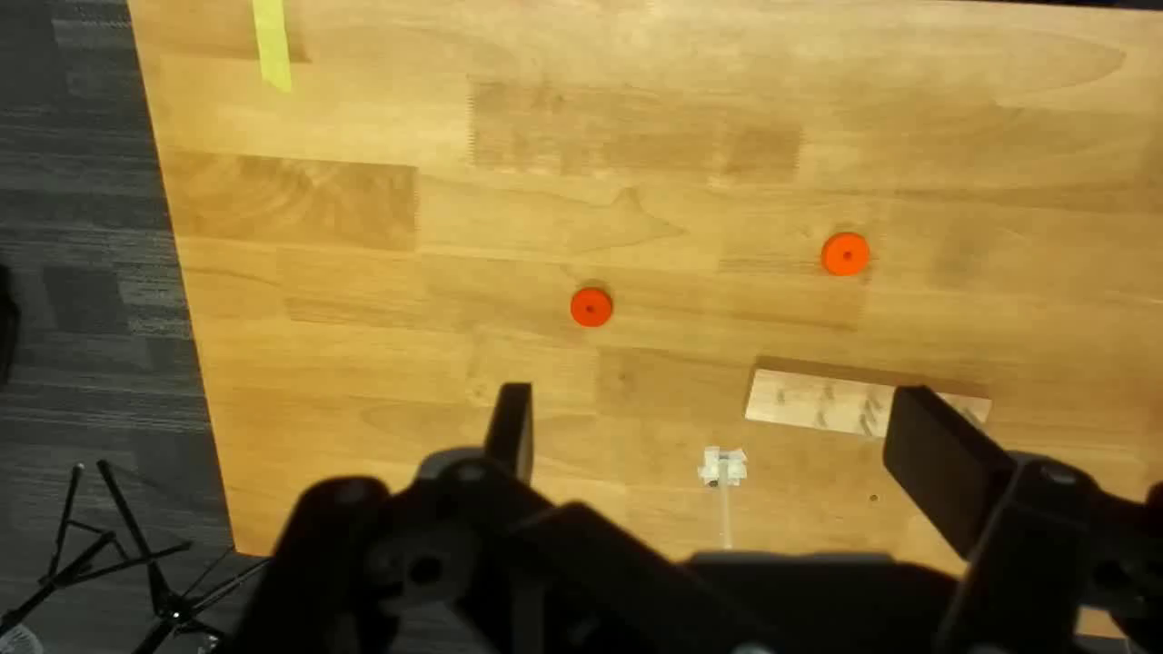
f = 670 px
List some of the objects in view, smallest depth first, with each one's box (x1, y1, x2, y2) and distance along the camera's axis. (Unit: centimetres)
1. yellow tape strip: [253, 0, 292, 93]; 54.3 cm
2. orange round disc: [821, 233, 870, 276]; 56.4 cm
3. orange round disc: [571, 287, 612, 327]; 60.1 cm
4. wooden peg board: [745, 369, 991, 438]; 62.2 cm
5. white tape piece: [698, 446, 747, 486]; 66.1 cm
6. black metal tripod: [97, 461, 269, 654]; 151.1 cm
7. black metal tripod: [0, 464, 191, 636]; 164.8 cm

